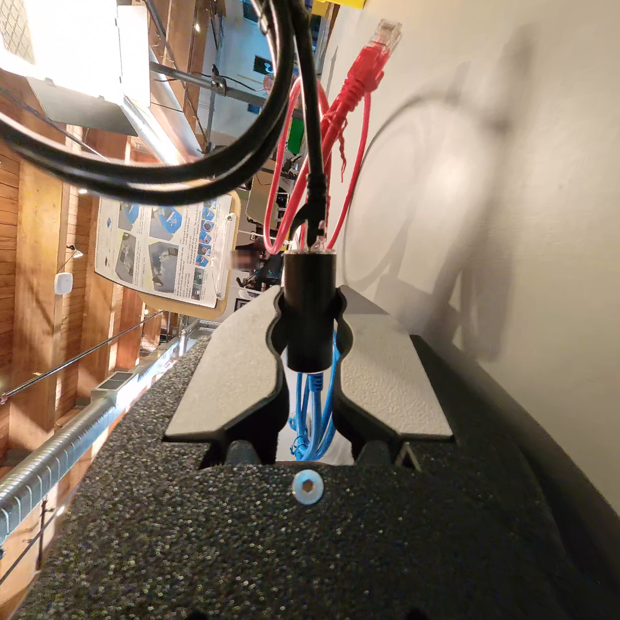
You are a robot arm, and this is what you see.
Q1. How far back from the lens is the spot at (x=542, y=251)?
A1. 8.1 centimetres

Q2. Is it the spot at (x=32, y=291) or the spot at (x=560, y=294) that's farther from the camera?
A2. the spot at (x=32, y=291)

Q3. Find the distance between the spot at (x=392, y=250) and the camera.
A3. 17.0 centimetres

